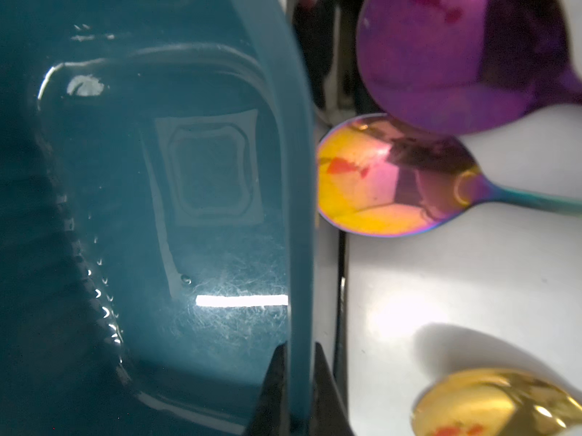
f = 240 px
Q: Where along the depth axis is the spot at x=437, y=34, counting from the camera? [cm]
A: 7.0cm or so.
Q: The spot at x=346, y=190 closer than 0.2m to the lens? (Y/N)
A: Y
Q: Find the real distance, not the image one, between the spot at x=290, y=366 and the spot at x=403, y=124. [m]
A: About 0.078m apart.
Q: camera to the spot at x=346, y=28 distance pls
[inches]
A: Its depth is about 3.2in.
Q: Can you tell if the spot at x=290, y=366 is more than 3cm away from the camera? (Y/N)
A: Y
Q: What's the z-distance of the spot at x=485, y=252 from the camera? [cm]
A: 8.3cm from the camera.
